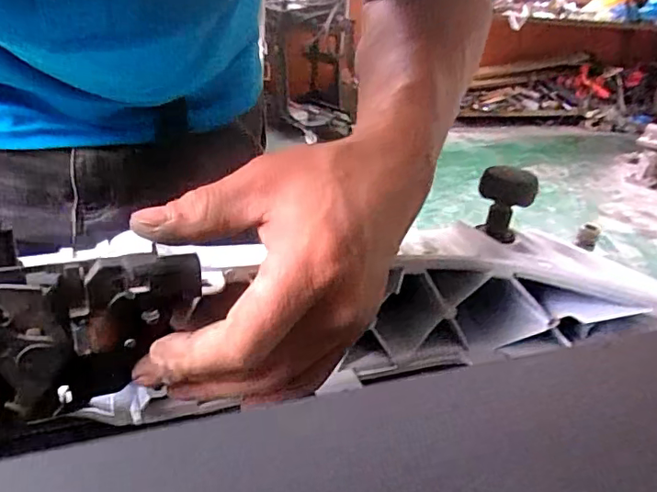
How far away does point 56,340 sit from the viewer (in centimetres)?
20.8

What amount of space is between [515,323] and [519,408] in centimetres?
7.4

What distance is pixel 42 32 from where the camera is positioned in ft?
0.81

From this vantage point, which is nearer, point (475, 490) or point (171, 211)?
point (171, 211)

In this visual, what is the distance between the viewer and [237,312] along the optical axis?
0.649ft

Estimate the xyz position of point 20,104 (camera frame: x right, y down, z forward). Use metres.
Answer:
(-0.264, -0.122, 0.434)

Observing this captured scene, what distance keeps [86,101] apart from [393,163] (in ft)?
1.04

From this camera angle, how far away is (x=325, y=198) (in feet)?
0.71

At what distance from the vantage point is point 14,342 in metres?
0.20

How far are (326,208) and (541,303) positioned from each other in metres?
0.17

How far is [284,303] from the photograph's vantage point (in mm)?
198

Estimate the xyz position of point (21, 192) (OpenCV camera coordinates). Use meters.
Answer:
(-0.283, -0.050, 0.466)

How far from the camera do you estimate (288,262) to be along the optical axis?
201 millimetres

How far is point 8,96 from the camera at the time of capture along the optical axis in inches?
16.94

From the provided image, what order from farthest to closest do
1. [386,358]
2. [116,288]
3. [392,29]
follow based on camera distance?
[392,29], [386,358], [116,288]

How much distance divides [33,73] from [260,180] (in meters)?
0.29

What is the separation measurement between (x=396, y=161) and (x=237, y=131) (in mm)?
305

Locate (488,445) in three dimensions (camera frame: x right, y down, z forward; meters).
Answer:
(0.109, 0.137, 0.367)

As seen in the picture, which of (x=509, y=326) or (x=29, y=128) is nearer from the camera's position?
(x=509, y=326)

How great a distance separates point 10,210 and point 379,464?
1.287 ft

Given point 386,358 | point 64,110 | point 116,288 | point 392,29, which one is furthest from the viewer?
point 64,110

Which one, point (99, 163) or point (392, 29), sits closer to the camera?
point (392, 29)

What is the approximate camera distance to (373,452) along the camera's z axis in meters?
0.41
